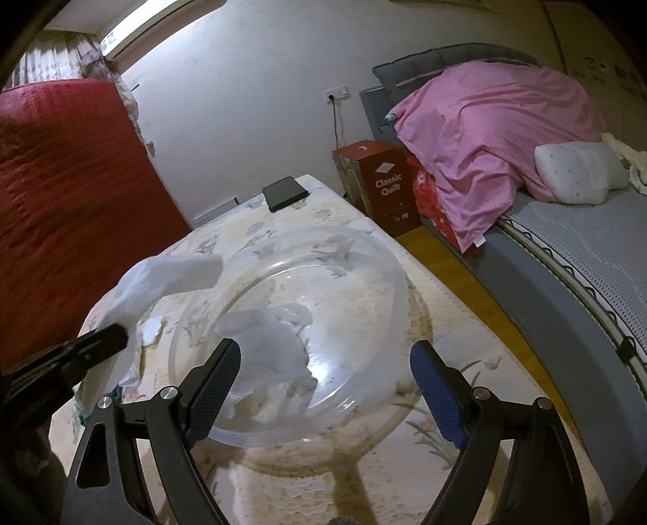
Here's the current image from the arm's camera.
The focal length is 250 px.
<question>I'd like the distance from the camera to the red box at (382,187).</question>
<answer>Looks like 128.5cm.</answer>
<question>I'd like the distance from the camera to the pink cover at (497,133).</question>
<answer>Looks like 61.4cm.</answer>
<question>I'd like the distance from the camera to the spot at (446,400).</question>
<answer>Looks like 7.2cm.</answer>
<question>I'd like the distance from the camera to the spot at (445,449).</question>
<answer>Looks like 10.8cm.</answer>
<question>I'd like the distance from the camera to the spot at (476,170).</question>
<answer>Looks like 70.6cm.</answer>
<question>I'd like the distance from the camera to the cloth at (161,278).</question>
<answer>Looks like 15.2cm.</answer>
